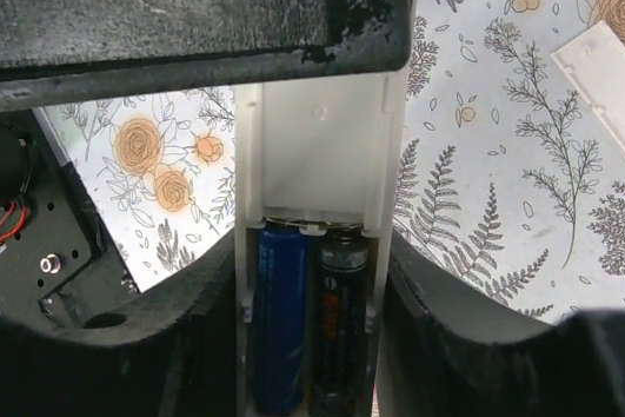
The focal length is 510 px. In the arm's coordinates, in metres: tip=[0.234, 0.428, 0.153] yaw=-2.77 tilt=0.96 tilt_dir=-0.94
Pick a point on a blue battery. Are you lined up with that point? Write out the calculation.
Blue battery: pixel (279, 292)
Spot straight below the gripper: (404, 206)
Offset right in the image ~ 0.014 m (as if seen from straight overhead; perspective puts the point's pixel left of the landing spot)
Offset up in the image ~ -0.009 m
Image right, in the arm's axes = (cos(yaw), sin(yaw)) = (cos(-2.77), sin(-2.77)) = (-0.932, -0.363)
Image up, in the arm's axes = (-sin(yaw), cos(yaw)) = (0.363, -0.932)
Move = offset right * image right + offset up * image up = 0.014 * (-0.932, -0.363) + (-0.009) * (0.363, -0.932) = (-0.016, 0.003) m
Target = tip + move = (0.234, 0.428) + (-0.016, 0.003) = (0.218, 0.431) m
Length of the move = sqrt((-0.016)**2 + 0.003**2) = 0.016 m
Lined up (within 0.02 m)? 0.016 < 0.02, so yes
